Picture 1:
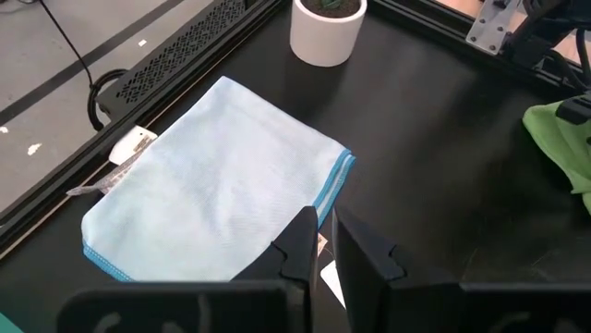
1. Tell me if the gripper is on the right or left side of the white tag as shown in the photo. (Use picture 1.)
right
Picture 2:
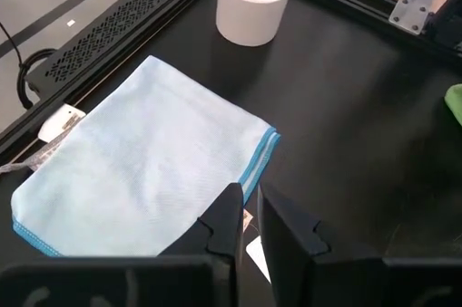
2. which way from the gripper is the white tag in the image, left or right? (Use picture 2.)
left
